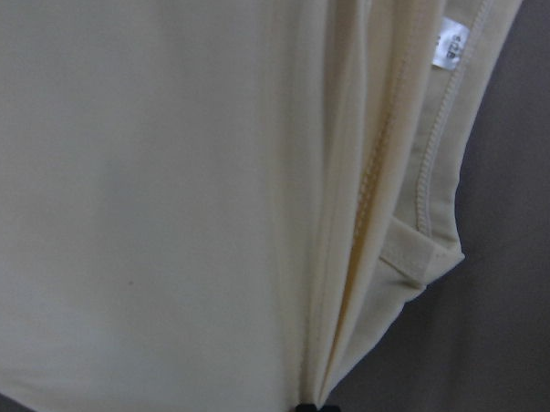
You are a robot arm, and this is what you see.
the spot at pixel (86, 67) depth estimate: 8 inches
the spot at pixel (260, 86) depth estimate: 7 inches
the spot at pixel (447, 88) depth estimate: 7 inches
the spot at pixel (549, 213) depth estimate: 7 inches
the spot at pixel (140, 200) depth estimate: 8 inches
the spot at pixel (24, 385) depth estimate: 7 inches
